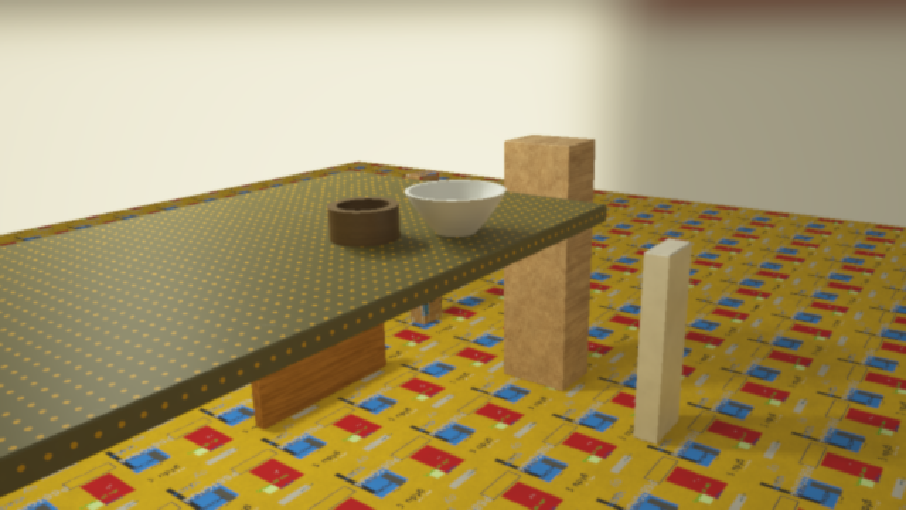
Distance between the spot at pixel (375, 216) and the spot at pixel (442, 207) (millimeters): 91
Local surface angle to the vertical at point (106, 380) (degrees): 90
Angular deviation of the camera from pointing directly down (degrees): 73
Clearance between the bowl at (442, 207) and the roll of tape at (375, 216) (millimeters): 15
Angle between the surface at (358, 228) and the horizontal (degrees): 90
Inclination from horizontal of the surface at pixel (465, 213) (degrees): 57
